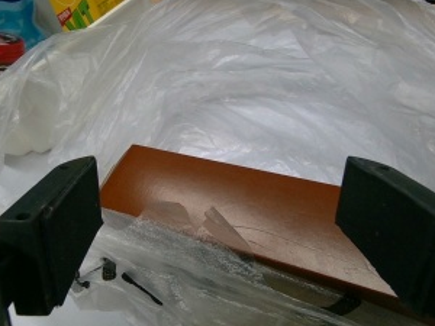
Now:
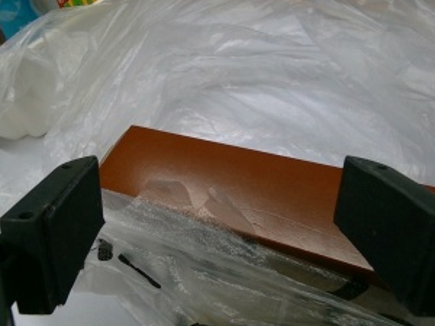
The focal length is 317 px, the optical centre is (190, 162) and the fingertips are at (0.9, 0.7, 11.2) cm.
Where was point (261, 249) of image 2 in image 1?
[258, 267]
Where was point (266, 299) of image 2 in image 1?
[263, 315]
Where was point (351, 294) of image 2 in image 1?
[345, 310]
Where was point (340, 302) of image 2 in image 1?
[334, 317]
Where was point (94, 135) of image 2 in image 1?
[97, 154]
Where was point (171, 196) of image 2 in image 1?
[171, 215]
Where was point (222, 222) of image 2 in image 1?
[220, 241]
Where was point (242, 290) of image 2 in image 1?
[241, 307]
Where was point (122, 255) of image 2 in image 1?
[125, 274]
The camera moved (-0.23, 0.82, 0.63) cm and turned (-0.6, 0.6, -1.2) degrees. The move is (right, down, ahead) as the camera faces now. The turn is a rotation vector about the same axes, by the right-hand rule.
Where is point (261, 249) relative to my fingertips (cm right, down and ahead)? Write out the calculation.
In image 1: (258, 267)
Lens distortion: small
Without the rotation = (258, 267) rotated by (0.6, -0.6, 1.2) degrees = (252, 264)
Parallax in y = 264 - 249 = 15 px
Pixels from centre = 264 - 162 = 102 px
Depth = (focal length × move down - pixels from centre × move ahead) / parallax = (317 × 0.82 - 102 × 0.63) / 15 = (259.94 - 64.26) / 15 = 195.68 / 15 = 13.0 cm
Right of the camera = (x - centre x) × depth / focal length = (261 - 190) × 13.0 / 317 = 2.9 cm
Down from the camera = (y - centre y) × depth / focal length = (249 - 162) × 13.0 / 317 = 3.6 cm
From the fingertips = (right, down, depth) - fingertips = (2.9, 3.6, 13.0) - (0.9, 0.7, 11.2) = (2.0, 2.9, 1.8) cm
Between the fingers? no
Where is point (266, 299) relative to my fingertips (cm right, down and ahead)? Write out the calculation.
In image 1: (263, 315)
Lens distortion: small
Without the rotation = (263, 315) rotated by (0.6, -0.6, 1.2) degrees = (256, 312)
Parallax in y = 312 - 299 = 13 px
Pixels from centre = 312 - 162 = 150 px
Depth = (focal length × move down - pixels from centre × move ahead) / parallax = (317 × 0.82 - 150 × 0.63) / 13 = (259.94 - 94.5) / 13 = 165.44 / 13 = 12.7 cm
Right of the camera = (x - centre x) × depth / focal length = (266 - 190) × 12.7 / 317 = 3.0 cm
Down from the camera = (y - centre y) × depth / focal length = (299 - 162) × 12.7 / 317 = 5.5 cm
From the fingertips = (right, down, depth) - fingertips = (3.0, 5.5, 12.7) - (0.9, 0.7, 11.2) = (2.1, 4.8, 1.5) cm
Between the fingers? no
